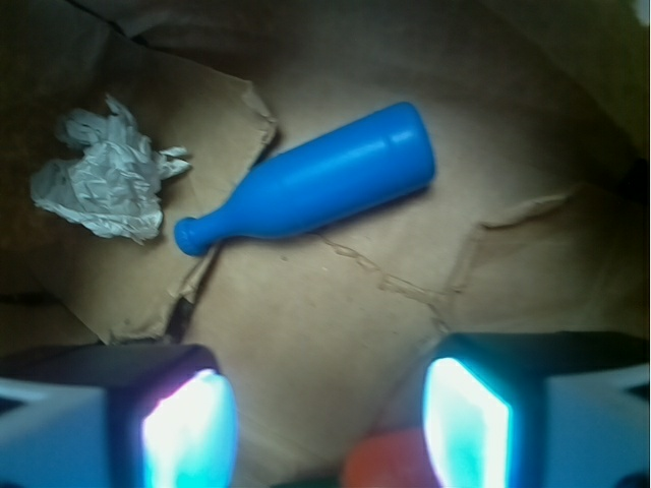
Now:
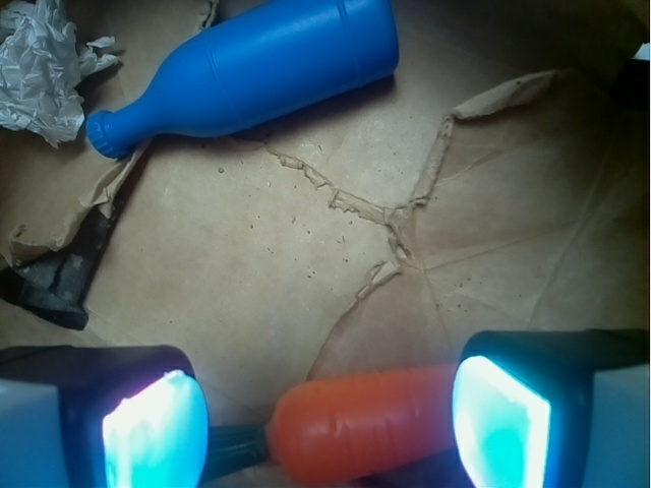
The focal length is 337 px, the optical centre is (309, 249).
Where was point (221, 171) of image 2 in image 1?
[284, 259]
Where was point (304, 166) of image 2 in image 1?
[356, 254]
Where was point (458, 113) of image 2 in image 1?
[487, 223]
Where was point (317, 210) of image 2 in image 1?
[369, 291]
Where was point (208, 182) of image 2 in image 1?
[273, 268]
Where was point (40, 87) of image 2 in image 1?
[125, 197]
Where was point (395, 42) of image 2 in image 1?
[432, 164]
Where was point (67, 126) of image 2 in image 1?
[150, 225]
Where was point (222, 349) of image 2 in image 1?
[293, 408]
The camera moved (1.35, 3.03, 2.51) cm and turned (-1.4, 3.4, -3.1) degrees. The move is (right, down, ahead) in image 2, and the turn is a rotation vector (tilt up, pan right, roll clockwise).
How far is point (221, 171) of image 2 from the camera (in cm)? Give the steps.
In image 1: (284, 259)
Lens distortion: small
Without the rotation = (284, 259) rotated by (1.4, -3.4, 3.1) degrees = (264, 249)
Disparity in y = 249 - 171 = 78 px
Pixels from centre = 249 - 249 = 0 px
Depth = (focal length · move down - pixels from centre · move ahead) / disparity = (337 · 3.03 - 0 · 2.51) / 78 = (1021.11 - 0) / 78 = 1021.11 / 78 = 13.1 cm
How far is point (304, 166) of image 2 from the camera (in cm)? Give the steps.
In image 1: (356, 254)
Lens distortion: small
Without the rotation = (356, 254) rotated by (1.4, -3.4, 3.1) degrees = (336, 248)
Disparity in y = 248 - 166 = 82 px
Pixels from centre = 248 - 249 = -1 px
Depth = (focal length · move down - pixels from centre · move ahead) / disparity = (337 · 3.03 - (-1) · 2.51) / 82 = (1021.11 - (-2.51)) / 82 = 1023.62 / 82 = 12.5 cm
